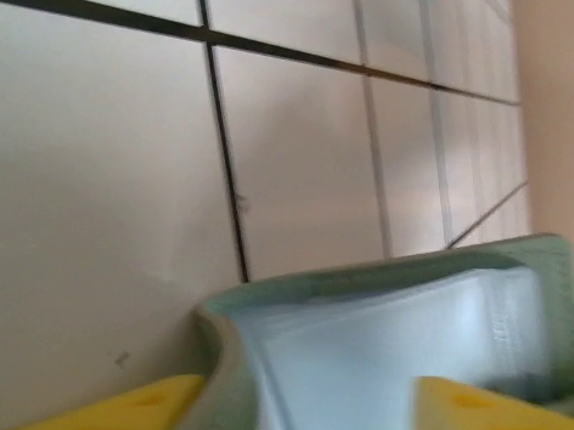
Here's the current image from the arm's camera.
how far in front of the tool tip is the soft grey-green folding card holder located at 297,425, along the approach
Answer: 10 mm
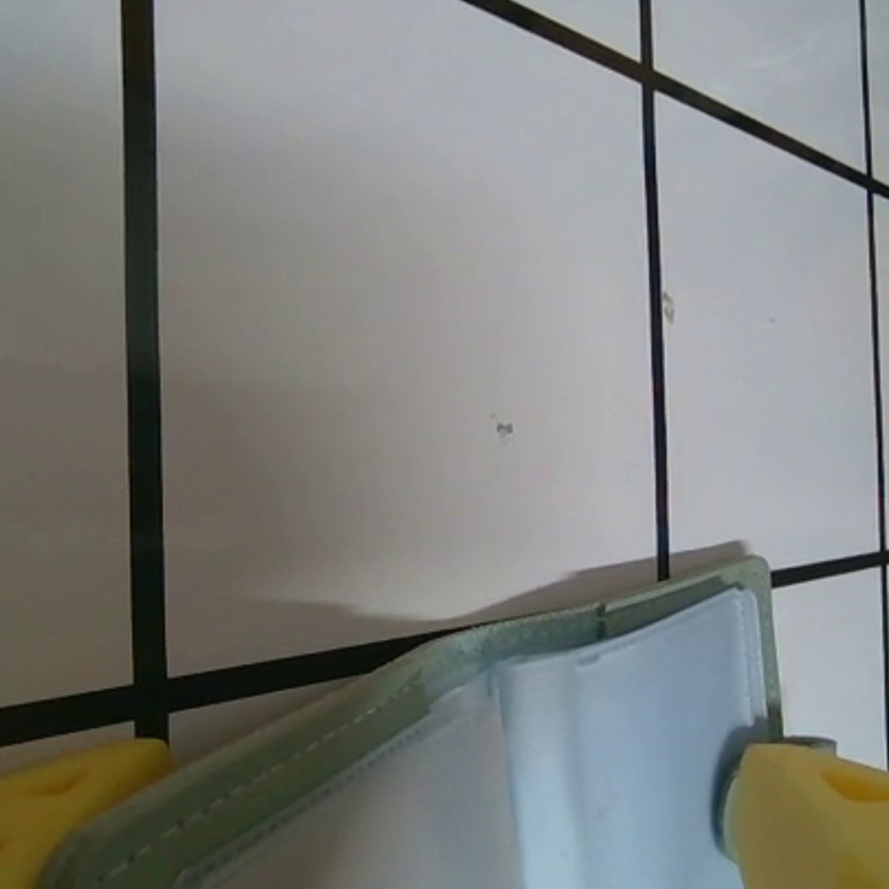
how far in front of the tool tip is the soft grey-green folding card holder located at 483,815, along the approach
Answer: 14 mm
